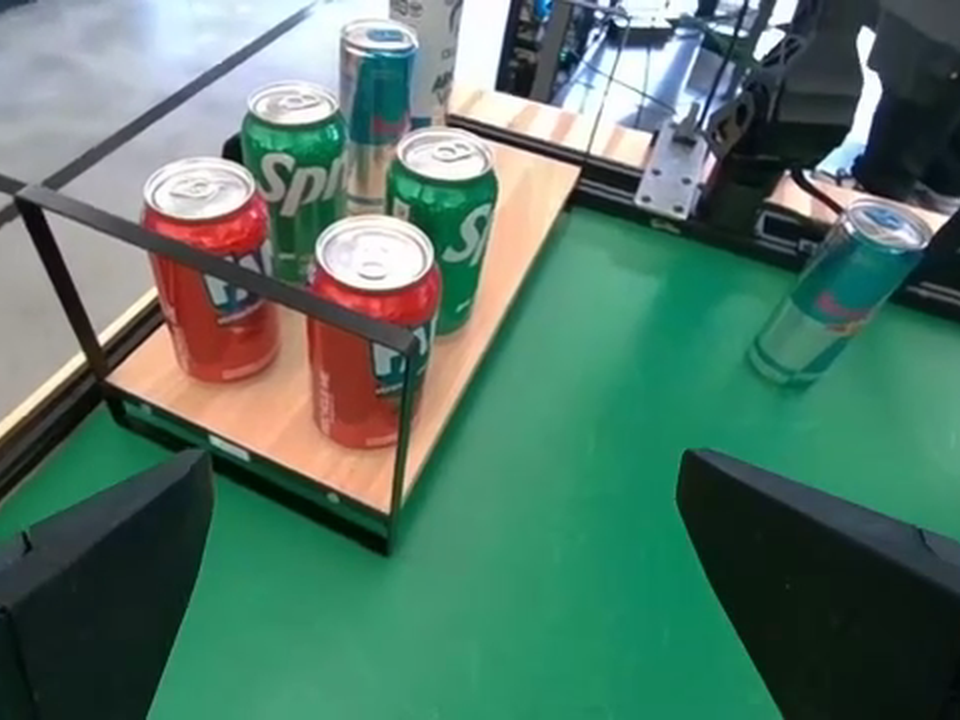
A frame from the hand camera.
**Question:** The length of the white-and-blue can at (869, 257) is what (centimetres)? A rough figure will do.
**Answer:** 14

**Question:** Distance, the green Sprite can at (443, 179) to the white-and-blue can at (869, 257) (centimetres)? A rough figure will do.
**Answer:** 28

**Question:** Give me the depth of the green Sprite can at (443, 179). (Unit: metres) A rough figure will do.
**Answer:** 0.35

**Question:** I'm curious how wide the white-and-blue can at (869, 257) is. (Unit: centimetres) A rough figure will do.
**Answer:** 5

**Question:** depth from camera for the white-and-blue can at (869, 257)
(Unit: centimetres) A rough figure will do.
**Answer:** 40

